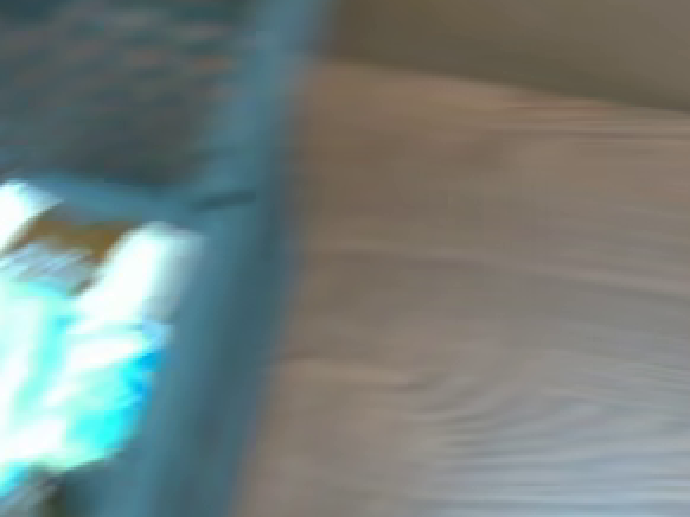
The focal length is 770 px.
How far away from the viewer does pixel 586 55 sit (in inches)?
23.33

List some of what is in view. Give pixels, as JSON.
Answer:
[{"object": "grey mesh basket", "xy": [252, 188]}]

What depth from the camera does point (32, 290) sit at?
0.482 metres

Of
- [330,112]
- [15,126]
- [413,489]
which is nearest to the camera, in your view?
[413,489]

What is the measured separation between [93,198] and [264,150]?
33.1 cm

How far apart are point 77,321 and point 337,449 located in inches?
7.09

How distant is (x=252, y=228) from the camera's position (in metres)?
0.259

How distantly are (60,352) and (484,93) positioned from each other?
371mm

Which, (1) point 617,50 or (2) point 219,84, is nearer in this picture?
(2) point 219,84

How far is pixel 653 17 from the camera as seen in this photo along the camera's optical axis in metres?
0.544

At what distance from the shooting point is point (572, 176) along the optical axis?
57.9cm

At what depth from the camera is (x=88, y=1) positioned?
412mm

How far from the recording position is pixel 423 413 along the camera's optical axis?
19.69 inches

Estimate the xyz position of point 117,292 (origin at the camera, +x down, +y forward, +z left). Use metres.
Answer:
(0.023, 0.502, 0.143)

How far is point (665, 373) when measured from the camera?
0.501 metres

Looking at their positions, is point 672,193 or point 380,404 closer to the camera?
point 380,404

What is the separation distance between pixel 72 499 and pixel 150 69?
0.252 meters

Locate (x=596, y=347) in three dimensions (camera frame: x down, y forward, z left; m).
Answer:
(0.061, 0.513, -0.172)
